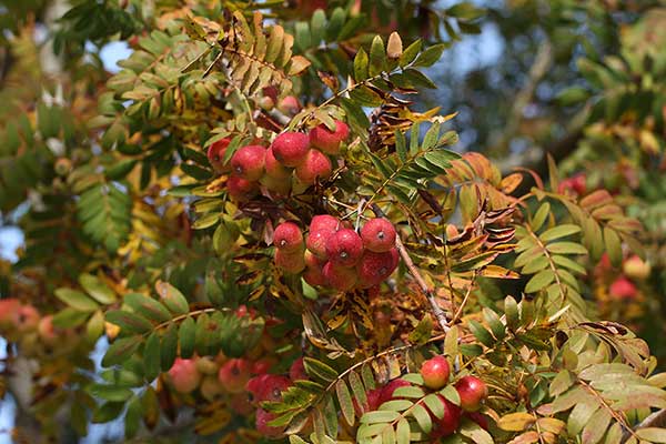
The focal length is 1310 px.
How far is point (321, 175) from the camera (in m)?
0.777
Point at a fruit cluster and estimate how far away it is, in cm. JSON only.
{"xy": [279, 161], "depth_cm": 77.3}
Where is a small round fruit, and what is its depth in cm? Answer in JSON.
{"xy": [329, 137], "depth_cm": 77.7}
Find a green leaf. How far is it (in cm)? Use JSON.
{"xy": [147, 306], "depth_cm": 88.0}
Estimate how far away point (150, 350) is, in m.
0.875
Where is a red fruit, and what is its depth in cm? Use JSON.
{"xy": [268, 387], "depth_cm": 82.0}
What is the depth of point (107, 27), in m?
0.986
